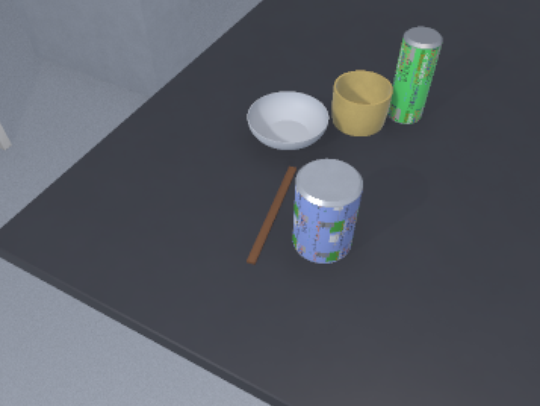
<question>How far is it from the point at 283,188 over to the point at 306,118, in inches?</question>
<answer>5.9</answer>
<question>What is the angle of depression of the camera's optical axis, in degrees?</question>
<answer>47</answer>
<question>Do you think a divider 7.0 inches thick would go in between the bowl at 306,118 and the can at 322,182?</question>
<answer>no</answer>
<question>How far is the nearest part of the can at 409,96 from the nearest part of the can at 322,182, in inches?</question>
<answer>8.9</answer>
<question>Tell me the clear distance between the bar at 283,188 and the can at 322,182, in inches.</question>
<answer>1.2</answer>
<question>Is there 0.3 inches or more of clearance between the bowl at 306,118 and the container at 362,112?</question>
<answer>yes</answer>
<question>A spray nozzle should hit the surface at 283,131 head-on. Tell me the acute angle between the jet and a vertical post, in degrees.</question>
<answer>0</answer>
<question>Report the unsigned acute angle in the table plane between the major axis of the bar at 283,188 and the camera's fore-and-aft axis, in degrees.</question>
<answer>19</answer>
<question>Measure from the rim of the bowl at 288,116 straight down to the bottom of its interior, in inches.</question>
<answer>1.3</answer>
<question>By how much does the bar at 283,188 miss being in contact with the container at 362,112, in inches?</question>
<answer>4.2</answer>
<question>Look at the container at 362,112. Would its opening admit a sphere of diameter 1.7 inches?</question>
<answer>yes</answer>
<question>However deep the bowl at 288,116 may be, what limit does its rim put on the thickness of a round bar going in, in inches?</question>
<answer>4.6</answer>
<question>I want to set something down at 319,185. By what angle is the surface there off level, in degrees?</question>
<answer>0</answer>
